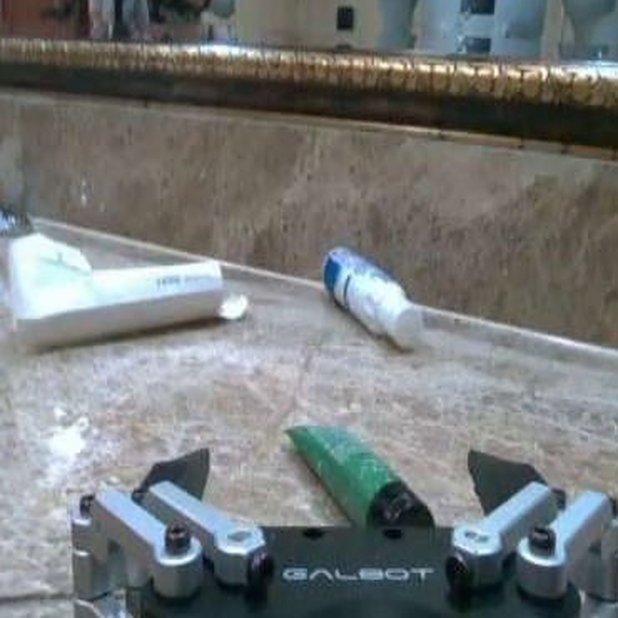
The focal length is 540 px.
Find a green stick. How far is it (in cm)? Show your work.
Location: (349, 473)
Opposite edges: (334, 502), (381, 458)
Size in the image = sqrt((381 - 334)**2 + (502 - 458)**2) = 64 px
Real size ~ 2.8 cm
Distance from the camera = focal length * real size / size in the image = 540 * 2.8 / 64 = 23.6 cm
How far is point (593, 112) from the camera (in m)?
0.451
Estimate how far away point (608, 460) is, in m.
0.317
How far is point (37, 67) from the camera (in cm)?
69.0
